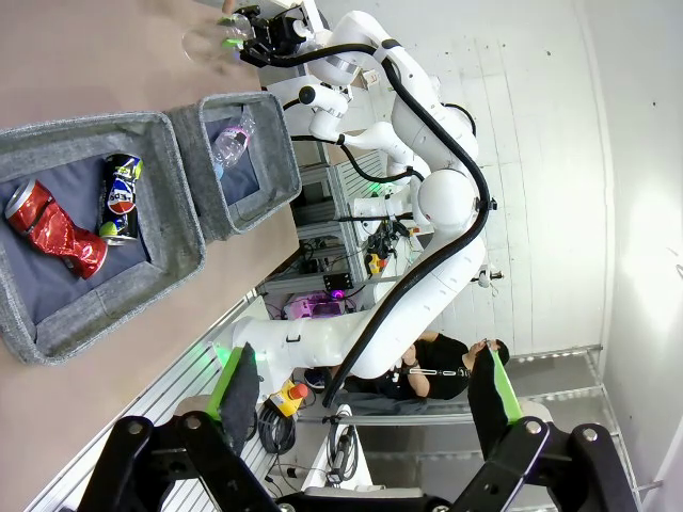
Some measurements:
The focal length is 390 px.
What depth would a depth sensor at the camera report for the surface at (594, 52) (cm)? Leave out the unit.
270
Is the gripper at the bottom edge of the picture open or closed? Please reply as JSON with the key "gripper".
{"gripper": "open"}
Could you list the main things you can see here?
White robot arms, grey fabric bins, crushed cans, plastic bottles, a person, cables
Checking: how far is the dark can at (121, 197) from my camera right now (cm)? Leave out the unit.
41
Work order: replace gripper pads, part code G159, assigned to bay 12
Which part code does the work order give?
G159
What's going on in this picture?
A white robot arm reaches over a table holding grey fabric bins with crushed cans and a plastic bottle in them, while a person in black sits in the background.
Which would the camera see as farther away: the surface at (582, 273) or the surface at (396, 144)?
surface at (582, 273)
